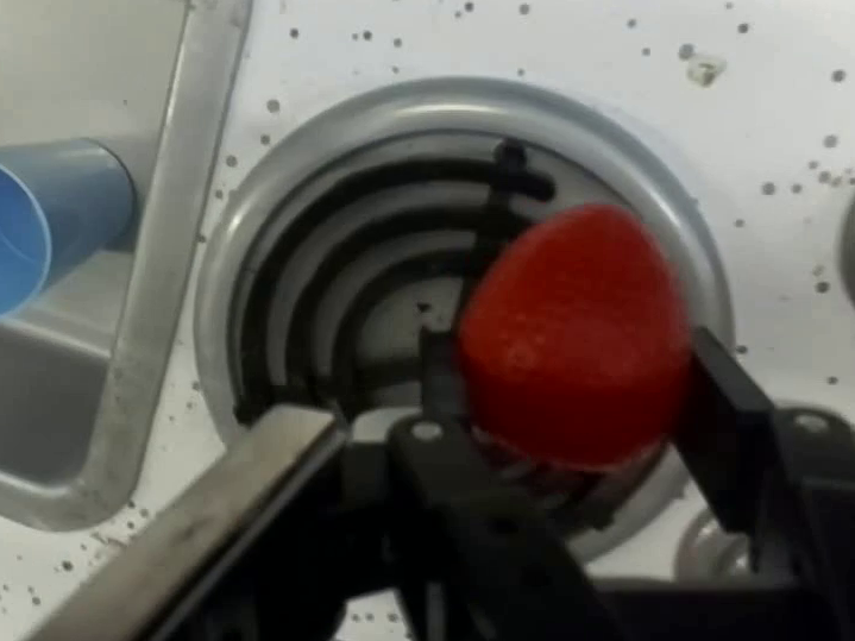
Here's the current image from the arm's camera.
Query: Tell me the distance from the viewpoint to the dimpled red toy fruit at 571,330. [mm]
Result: 148
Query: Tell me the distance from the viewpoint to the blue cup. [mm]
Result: 242
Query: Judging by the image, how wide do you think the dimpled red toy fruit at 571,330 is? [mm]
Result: 40
